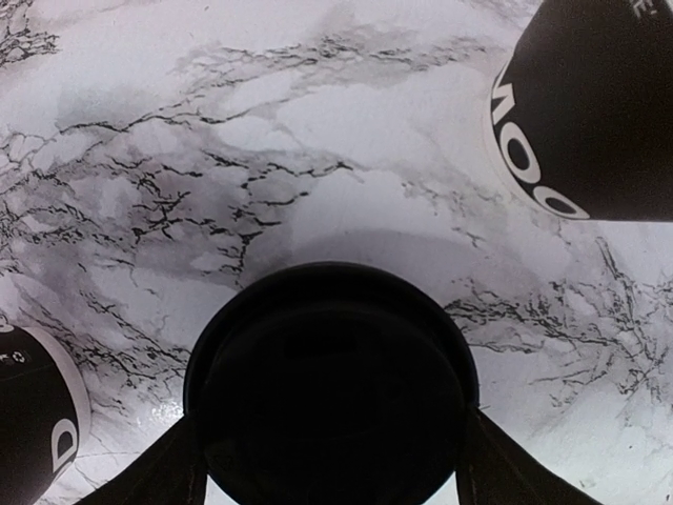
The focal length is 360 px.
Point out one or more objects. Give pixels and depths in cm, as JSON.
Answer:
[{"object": "black round lid", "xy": [330, 388], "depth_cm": 8.6}]

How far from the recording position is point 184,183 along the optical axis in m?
0.119

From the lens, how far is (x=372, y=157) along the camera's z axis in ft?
0.393

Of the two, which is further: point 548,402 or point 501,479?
point 548,402

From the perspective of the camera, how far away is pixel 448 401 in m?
0.086

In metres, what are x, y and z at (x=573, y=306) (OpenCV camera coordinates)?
(0.096, 0.022, 0.119)

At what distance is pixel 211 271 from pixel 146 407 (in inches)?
2.37

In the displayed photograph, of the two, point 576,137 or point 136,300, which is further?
point 136,300

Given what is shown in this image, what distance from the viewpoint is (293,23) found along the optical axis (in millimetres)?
121

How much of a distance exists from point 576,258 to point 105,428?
0.659 ft

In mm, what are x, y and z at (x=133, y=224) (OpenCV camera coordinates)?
(-71, -9, 119)

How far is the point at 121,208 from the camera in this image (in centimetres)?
11.9

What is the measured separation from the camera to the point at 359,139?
12.0 cm

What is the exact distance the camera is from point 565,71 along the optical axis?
0.060 m

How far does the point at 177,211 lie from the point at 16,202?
0.283 feet

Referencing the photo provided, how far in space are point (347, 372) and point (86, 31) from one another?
179mm

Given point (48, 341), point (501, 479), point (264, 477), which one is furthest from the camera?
point (48, 341)

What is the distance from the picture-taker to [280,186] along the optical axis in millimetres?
119
